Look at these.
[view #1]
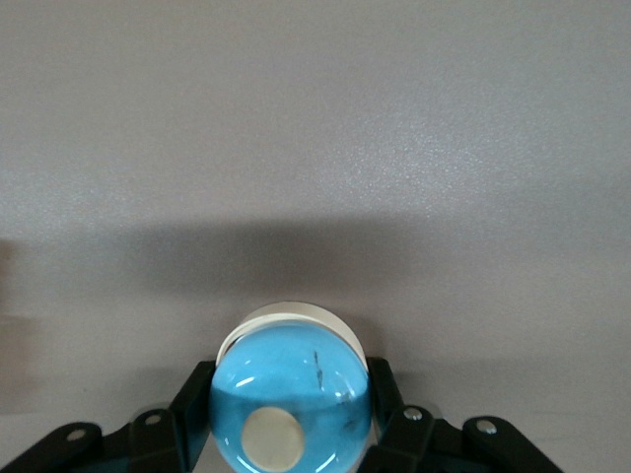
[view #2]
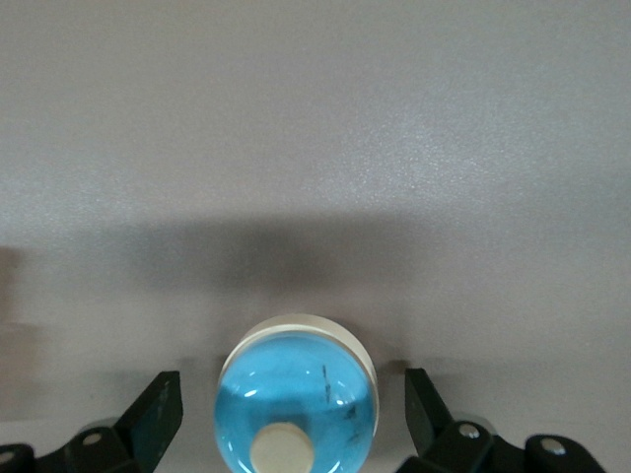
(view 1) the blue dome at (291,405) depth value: 0.118 metres
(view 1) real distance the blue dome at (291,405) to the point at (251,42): 0.132 metres
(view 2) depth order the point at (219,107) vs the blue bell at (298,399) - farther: The point at (219,107)
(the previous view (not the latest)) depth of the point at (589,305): 0.144 metres
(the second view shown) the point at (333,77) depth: 0.145 metres
